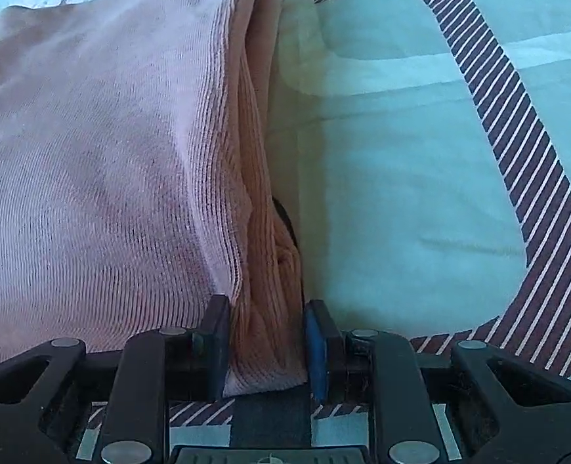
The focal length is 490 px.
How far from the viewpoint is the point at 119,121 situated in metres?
0.180

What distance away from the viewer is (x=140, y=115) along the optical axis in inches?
6.92

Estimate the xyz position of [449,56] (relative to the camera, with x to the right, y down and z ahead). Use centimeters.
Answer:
(7.9, -8.2, 21.4)

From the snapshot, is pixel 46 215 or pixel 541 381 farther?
pixel 46 215

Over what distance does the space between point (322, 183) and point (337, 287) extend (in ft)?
0.153

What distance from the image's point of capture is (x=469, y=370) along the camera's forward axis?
79 mm

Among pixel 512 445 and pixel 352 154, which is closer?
pixel 512 445

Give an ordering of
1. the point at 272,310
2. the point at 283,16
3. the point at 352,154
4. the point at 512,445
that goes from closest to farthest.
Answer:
the point at 512,445 < the point at 272,310 < the point at 352,154 < the point at 283,16

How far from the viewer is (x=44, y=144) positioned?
0.186 metres

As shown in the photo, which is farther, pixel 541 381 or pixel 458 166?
pixel 458 166

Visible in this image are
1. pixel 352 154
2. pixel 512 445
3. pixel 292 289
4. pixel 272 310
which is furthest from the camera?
pixel 352 154

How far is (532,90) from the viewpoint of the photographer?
0.188 m

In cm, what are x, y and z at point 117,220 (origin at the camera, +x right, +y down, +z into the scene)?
(-5.5, -0.3, 15.6)

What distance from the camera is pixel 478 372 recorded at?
7.8 centimetres

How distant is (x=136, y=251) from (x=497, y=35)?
0.195 m

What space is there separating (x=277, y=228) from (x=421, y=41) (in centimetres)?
12.9

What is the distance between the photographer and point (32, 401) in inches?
2.56

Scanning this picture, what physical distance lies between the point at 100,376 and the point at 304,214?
4.48 inches

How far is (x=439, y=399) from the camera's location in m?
0.088

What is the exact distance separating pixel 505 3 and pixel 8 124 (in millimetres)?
262

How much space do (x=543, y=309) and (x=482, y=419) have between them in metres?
0.085

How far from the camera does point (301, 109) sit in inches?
8.55

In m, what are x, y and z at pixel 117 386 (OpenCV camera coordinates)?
(-0.027, 0.025, 0.074)
